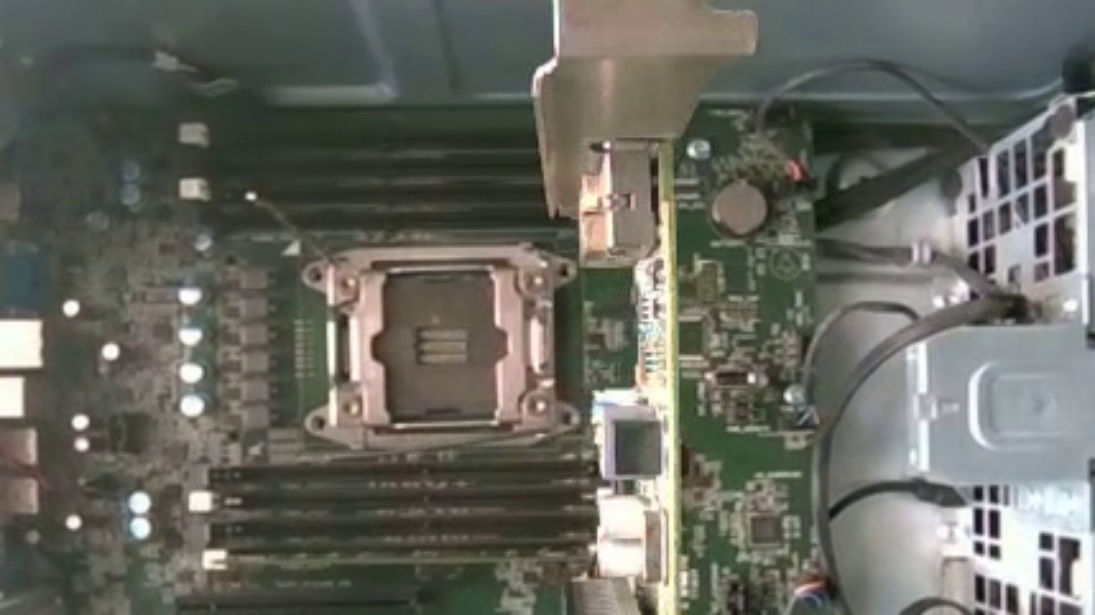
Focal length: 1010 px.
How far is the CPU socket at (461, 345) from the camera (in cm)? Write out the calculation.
True size ~ 8.3 cm
Opposite edges: (330, 350), (552, 342)
Size in the image = sqrt((552 - 330)**2 + (350 - 342)**2) = 222 px
Depth = focal length * true size / size in the image = 1010 * 8.3 / 222 = 37.8 cm
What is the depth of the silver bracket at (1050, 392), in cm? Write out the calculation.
True size ~ 4.8 cm
Opposite edges: (1048, 324), (1053, 480)
Size in the image = sqrt((1053 - 1048)**2 + (480 - 324)**2) = 156 px
Depth = focal length * true size / size in the image = 1010 * 4.8 / 156 = 31.1 cm
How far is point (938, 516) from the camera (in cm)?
40.1
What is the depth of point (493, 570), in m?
0.382
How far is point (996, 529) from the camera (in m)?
0.374
